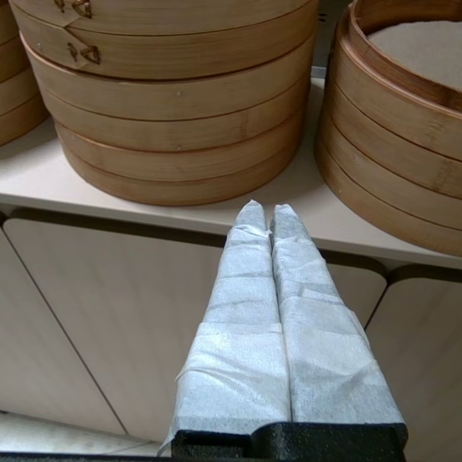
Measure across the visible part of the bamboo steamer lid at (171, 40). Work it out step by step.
Actual span ≈ 23.2 cm
Opposite edges: (27, 43), (306, 38)
Span in the image = √((306 - 27)² + (43 - 38)²) = 279 px
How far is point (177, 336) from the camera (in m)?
0.61
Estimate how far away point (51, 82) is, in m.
0.36
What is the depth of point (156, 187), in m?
0.40
